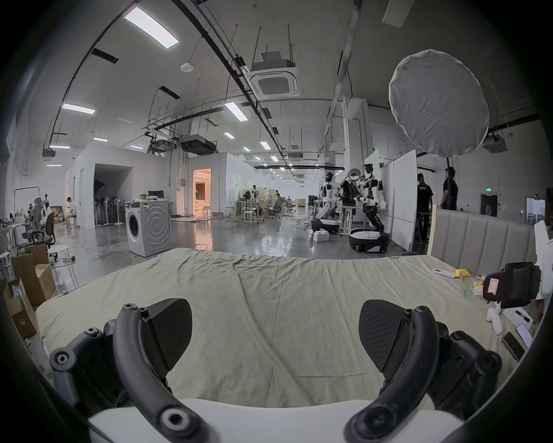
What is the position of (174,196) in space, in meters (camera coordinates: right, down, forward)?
(-4.642, -1.163, 6.472)

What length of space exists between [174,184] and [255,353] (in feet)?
25.951

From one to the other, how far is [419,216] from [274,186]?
5918 mm

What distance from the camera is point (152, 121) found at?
5.093m

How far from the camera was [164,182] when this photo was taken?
21.109ft

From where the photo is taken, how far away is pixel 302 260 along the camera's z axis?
962mm

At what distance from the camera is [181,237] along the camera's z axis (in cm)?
369.0

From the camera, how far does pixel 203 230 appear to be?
178.49 inches

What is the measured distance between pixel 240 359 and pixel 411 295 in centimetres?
67.4

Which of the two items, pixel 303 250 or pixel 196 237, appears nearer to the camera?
pixel 303 250

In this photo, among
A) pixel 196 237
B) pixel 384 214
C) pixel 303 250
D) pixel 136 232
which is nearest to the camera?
pixel 136 232

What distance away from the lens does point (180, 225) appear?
5.117 m

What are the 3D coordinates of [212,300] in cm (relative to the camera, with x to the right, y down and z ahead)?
(-23.1, 28.5, 52.3)

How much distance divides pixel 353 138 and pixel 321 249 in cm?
491.0

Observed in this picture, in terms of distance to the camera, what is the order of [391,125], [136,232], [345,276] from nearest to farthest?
1. [345,276]
2. [136,232]
3. [391,125]

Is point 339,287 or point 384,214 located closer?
point 339,287

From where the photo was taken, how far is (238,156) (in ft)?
25.762

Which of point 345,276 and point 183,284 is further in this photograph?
point 345,276

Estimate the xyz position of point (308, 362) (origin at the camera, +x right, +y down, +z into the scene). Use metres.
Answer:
(0.072, 0.324, 0.283)

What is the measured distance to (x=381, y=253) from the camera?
239.7 centimetres

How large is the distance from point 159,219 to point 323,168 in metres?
6.663

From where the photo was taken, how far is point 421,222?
3055mm

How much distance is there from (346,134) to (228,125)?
525.3 cm
